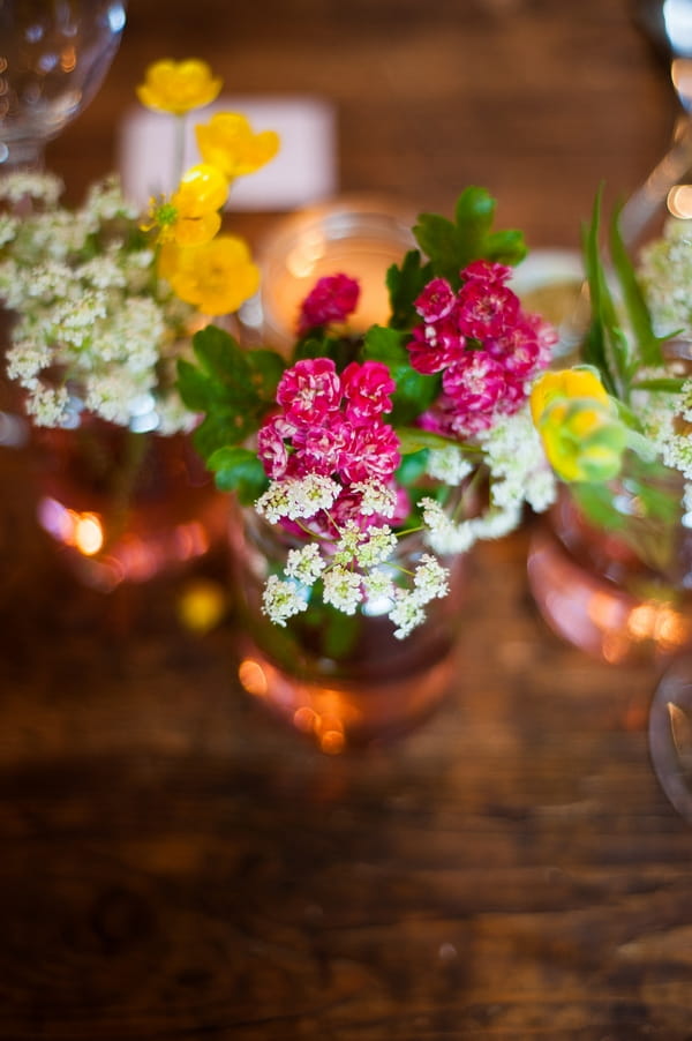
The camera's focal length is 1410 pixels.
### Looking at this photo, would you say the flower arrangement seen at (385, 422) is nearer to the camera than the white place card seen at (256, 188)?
Yep.

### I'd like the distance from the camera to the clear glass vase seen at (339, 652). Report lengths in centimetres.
About 42.1 cm.

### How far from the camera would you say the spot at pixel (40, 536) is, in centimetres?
About 49.9 cm.

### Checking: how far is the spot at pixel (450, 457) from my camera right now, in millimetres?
About 369 mm.

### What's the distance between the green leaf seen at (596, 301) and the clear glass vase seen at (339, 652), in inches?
About 5.0 in.

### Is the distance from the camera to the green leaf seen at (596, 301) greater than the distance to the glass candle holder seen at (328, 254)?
Nope.

